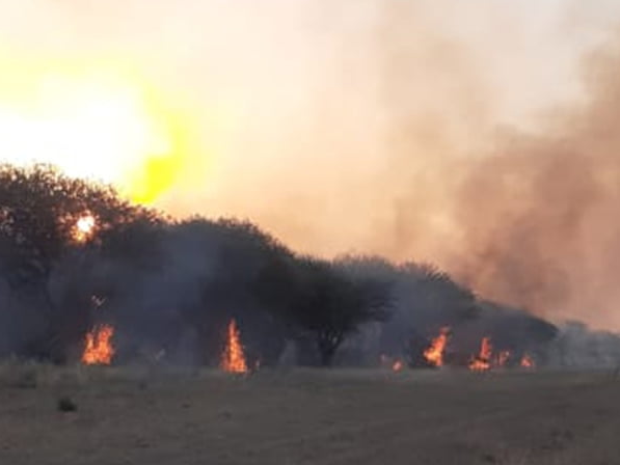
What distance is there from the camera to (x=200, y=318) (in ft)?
260

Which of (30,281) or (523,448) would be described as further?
(30,281)

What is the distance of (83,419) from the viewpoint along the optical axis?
27.6 metres

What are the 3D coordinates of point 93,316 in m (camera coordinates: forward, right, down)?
(71.41, -14.37, 5.56)

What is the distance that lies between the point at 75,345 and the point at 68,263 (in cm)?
570

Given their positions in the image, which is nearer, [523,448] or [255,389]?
[523,448]

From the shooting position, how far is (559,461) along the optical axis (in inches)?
863

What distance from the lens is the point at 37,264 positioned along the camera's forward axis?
6246 centimetres

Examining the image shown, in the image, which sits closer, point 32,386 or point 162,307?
point 32,386

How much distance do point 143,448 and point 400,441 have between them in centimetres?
679

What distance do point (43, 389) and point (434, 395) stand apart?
57.8 feet

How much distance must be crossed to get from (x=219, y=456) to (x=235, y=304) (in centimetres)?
5880

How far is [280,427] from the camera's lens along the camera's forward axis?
2851 centimetres

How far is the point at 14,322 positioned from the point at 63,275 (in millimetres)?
4171

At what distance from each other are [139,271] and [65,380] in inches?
1241

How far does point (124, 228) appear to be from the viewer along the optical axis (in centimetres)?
6662

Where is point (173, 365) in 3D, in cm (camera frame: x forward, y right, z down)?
(6595, -837, 821)

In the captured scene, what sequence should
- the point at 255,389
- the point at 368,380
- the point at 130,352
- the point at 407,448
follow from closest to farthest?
the point at 407,448 → the point at 255,389 → the point at 368,380 → the point at 130,352

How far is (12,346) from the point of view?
6418cm

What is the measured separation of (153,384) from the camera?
41.3 metres

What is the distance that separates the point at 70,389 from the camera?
35875 mm

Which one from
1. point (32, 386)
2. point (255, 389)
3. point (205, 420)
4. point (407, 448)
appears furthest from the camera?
point (255, 389)

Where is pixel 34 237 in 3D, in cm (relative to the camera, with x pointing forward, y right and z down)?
(6134, -1571, 27)
